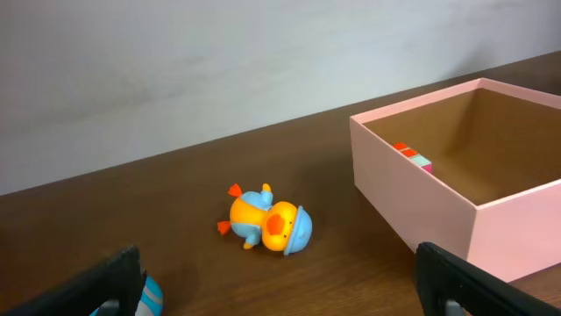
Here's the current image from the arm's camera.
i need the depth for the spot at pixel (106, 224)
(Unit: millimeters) 428
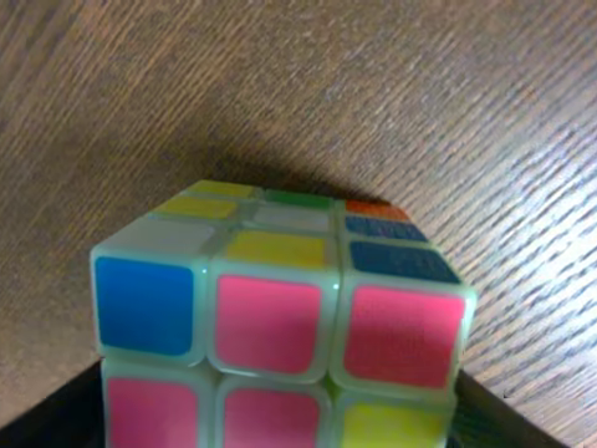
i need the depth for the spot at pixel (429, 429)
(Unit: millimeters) 67
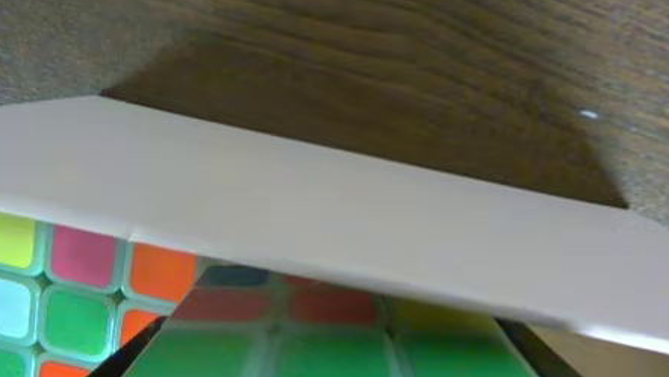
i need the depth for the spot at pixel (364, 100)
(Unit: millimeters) 161
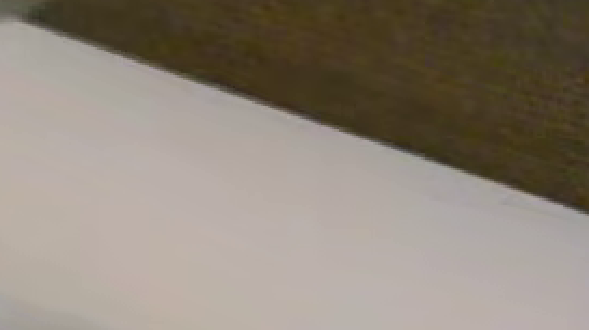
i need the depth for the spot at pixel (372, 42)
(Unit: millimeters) 136
